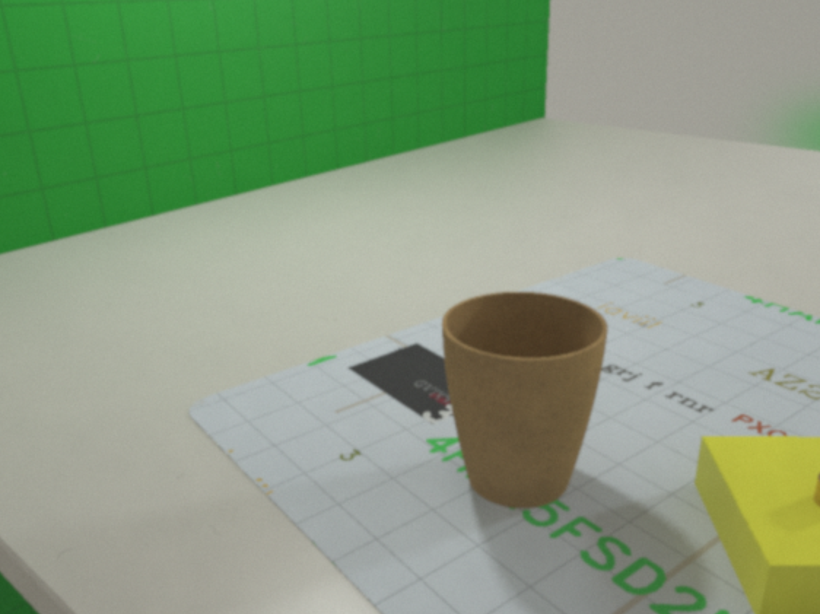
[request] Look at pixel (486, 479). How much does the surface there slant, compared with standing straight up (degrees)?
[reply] 12 deg
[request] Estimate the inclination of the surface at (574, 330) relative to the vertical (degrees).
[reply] 5 deg
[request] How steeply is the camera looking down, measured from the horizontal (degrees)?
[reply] 23 deg
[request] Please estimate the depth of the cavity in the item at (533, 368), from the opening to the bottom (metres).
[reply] 0.088 meters
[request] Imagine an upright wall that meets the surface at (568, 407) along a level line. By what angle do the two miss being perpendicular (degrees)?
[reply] 83 deg
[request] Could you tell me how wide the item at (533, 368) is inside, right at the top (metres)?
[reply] 0.079 meters
